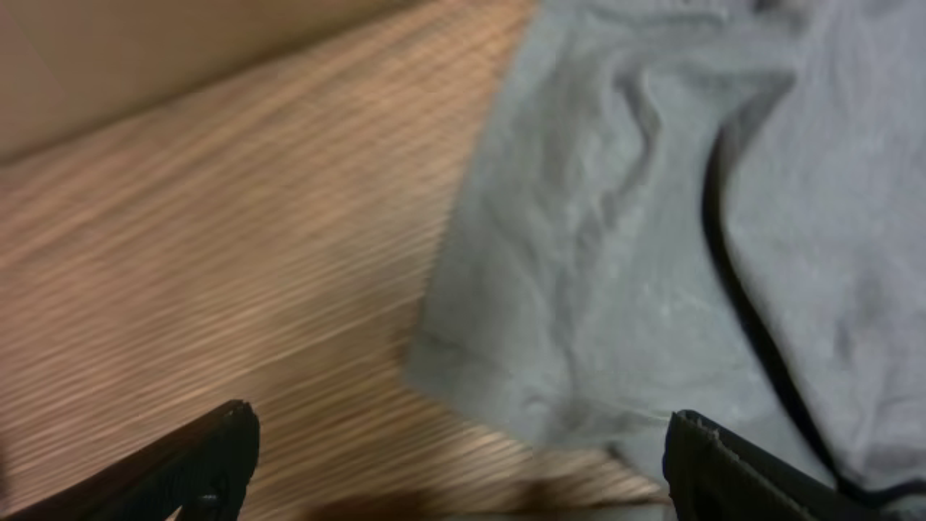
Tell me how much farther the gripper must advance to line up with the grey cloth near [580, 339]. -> 0.081m
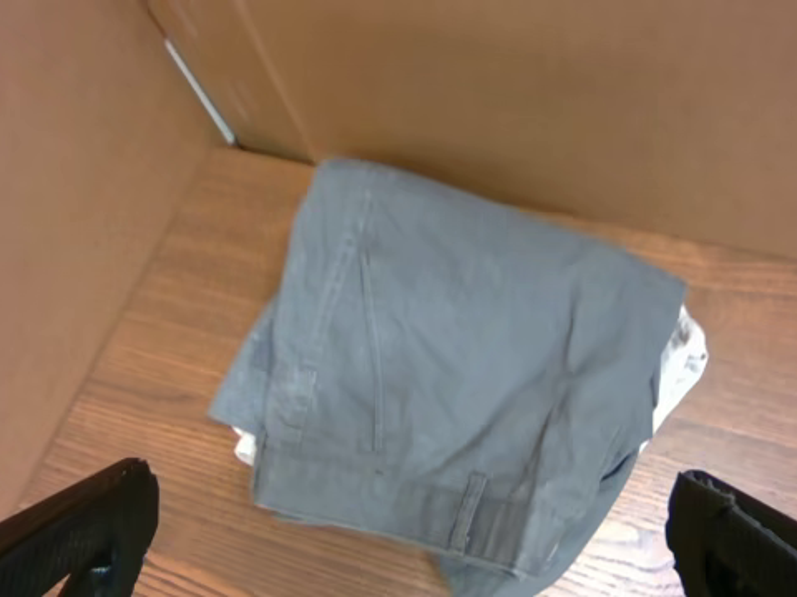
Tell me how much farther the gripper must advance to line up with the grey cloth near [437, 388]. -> 0.224m
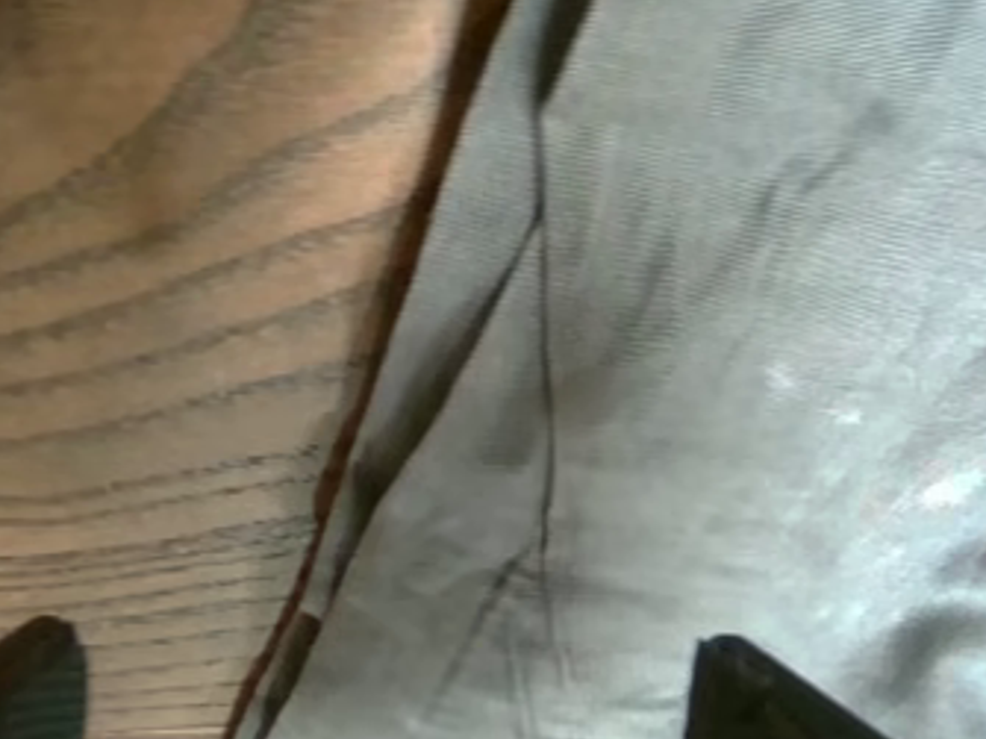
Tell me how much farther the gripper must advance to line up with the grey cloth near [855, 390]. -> 0.044m
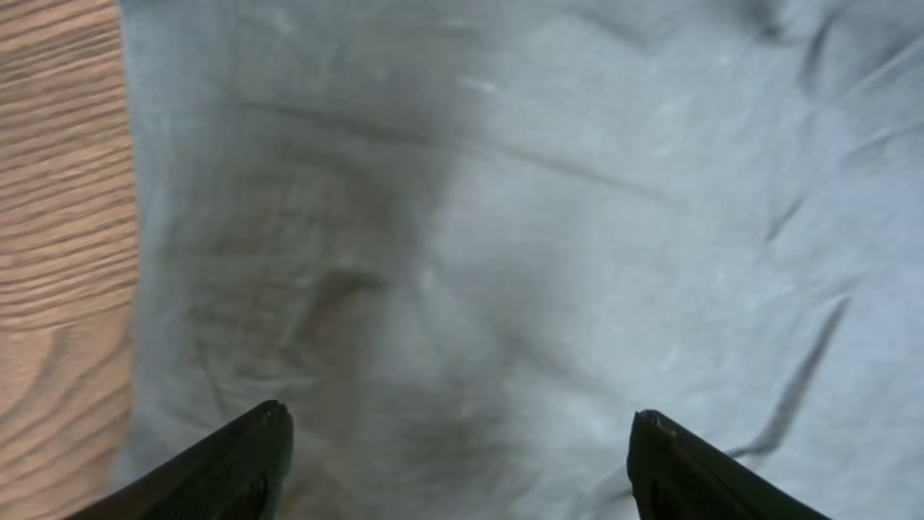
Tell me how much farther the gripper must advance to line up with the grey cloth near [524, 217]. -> 0.098m
